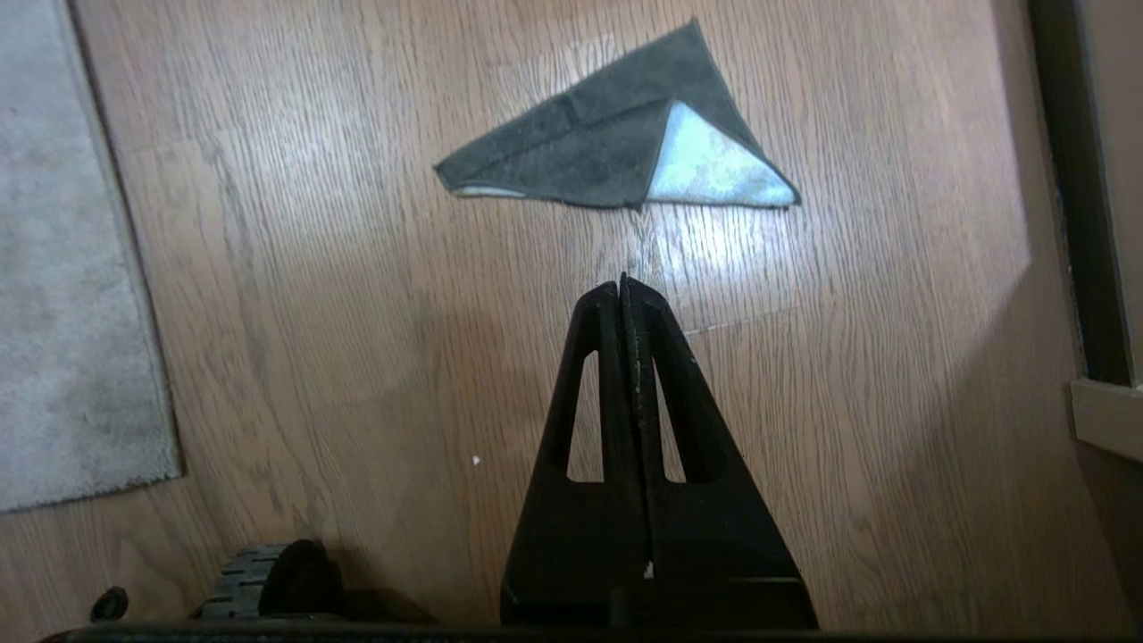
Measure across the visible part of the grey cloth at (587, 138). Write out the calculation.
True size ≈ 12.5 cm
Edge pixels: (564, 92), (622, 206)
Size in the image = √((622 − 564)² + (206 − 92)²) = 128 px
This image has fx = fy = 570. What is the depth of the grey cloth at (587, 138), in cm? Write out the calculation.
Depth = focal length × true size / size in the image = 570 × 12.5 / 128 = 55.7 cm
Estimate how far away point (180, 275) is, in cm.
58.8
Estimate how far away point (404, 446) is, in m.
0.59
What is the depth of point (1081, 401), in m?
0.54
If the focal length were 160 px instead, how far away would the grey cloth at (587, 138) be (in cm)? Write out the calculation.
Depth = focal length × true size / size in the image = 160 × 12.5 / 128 = 15.6 cm
